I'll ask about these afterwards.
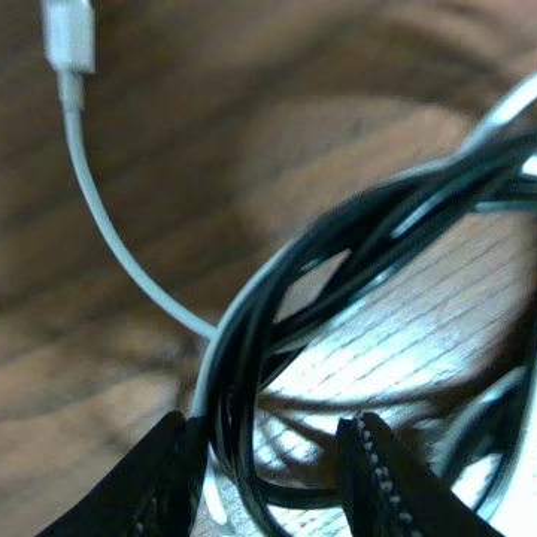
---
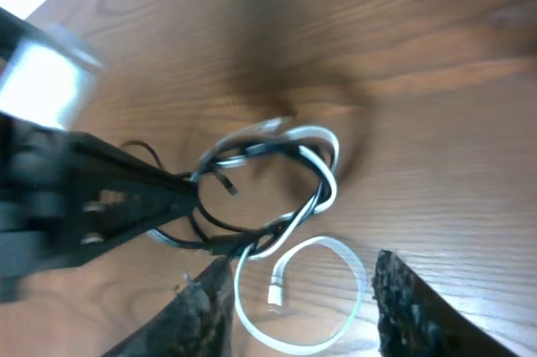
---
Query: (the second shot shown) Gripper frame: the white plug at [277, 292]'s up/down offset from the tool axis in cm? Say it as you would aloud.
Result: down: eighteen centimetres
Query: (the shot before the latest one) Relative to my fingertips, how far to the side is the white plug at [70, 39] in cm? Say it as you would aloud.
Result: left: five centimetres
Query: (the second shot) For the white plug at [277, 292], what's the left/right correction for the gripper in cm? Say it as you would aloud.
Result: left: two centimetres
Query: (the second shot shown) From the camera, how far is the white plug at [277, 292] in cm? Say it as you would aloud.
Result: thirty-three centimetres
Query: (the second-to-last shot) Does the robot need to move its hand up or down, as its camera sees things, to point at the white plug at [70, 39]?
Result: up
